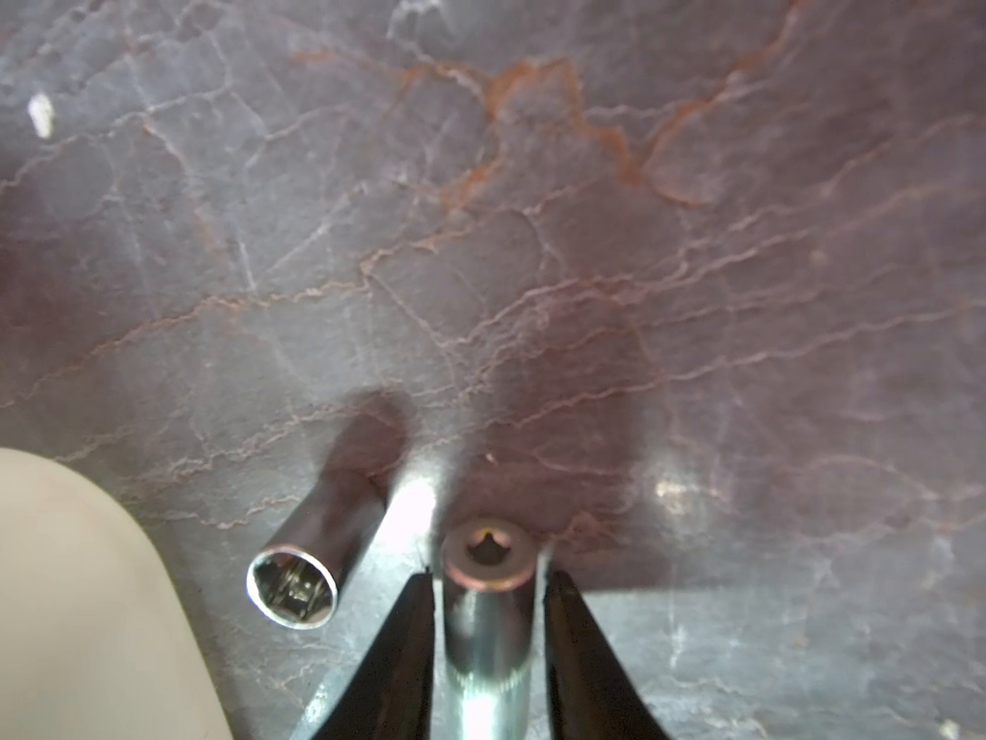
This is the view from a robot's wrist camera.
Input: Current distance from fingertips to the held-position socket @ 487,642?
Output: about 1.3 centimeters
